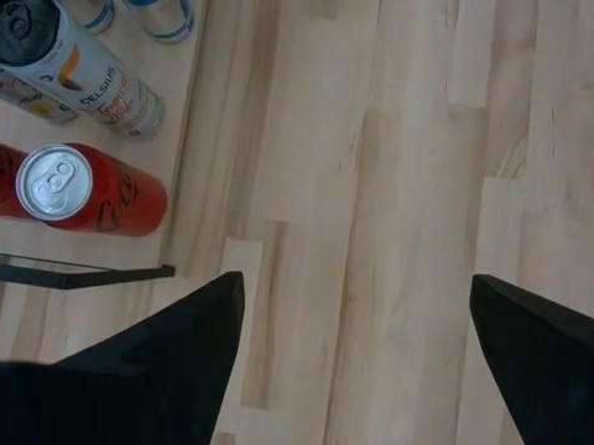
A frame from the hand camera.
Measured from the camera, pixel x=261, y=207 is 44.7 cm away.
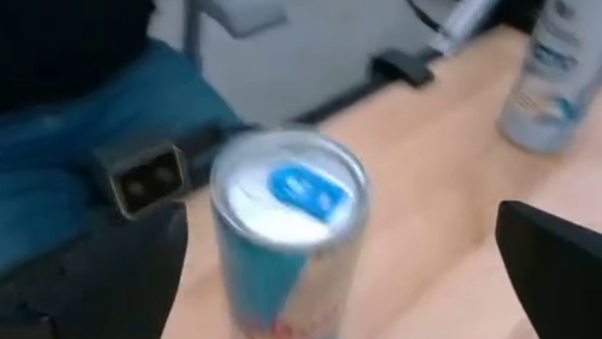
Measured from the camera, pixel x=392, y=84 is 41.1 cm away.
